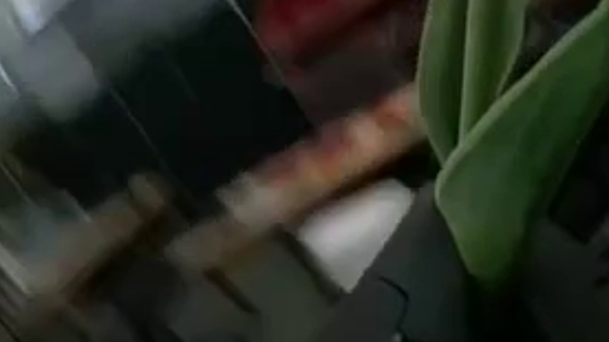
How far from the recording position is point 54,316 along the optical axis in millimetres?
3771

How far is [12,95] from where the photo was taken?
4.22m

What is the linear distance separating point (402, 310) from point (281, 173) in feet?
11.49

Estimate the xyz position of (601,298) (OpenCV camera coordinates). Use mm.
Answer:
(28, 12, 66)

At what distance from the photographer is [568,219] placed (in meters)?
0.41

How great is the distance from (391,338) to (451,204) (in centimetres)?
2.9

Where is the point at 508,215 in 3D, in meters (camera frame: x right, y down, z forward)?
(0.025, 0.005, 0.086)

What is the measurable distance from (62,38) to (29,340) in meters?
1.60

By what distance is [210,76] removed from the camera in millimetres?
4119

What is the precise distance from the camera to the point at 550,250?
0.261ft

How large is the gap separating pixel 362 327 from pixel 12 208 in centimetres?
450.4

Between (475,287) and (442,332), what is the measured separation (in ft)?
0.06

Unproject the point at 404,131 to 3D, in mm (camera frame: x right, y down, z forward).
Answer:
(418, -163, 2922)

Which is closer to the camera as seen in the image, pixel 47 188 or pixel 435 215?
pixel 435 215

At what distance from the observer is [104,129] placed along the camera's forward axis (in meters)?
4.21

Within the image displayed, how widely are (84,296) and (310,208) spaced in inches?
52.63

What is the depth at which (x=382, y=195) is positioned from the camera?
112.94 inches

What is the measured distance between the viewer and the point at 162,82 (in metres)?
4.13

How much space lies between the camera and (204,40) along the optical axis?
4077 mm
